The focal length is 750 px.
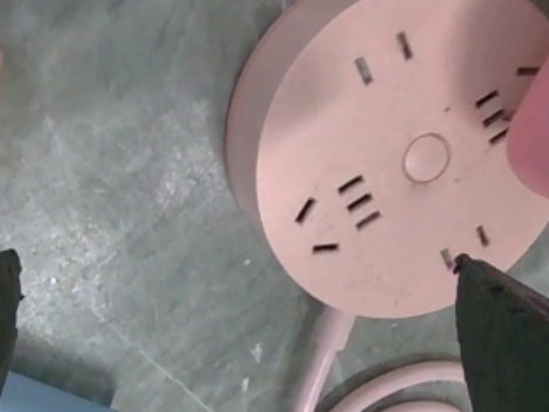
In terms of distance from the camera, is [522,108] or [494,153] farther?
[494,153]

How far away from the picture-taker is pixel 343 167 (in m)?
0.202

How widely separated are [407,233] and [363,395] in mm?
77

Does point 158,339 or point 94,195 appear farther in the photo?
point 158,339

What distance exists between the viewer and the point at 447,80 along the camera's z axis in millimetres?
202

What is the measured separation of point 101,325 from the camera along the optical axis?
0.231 meters

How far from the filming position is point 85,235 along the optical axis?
0.715 feet

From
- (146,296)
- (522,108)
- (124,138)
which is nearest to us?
(522,108)

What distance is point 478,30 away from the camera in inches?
7.86

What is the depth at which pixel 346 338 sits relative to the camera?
24.0 centimetres

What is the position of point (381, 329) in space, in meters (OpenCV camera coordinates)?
(0.037, 0.043, 0.265)

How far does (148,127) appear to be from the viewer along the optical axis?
0.212 m

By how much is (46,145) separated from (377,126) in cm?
9.0

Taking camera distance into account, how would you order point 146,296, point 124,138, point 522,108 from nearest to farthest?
1. point 522,108
2. point 124,138
3. point 146,296

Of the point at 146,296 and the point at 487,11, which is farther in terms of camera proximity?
the point at 146,296

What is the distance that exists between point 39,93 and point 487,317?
131 mm

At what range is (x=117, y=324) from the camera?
0.762ft

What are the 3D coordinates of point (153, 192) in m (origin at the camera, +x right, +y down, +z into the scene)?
(-0.035, -0.004, 0.219)

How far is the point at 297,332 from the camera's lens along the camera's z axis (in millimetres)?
255

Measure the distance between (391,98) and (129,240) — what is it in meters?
0.087

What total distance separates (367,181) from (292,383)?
90 mm

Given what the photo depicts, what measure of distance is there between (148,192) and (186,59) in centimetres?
4.0

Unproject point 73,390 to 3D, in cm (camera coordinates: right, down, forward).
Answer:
(-6.3, 5.8, 23.6)
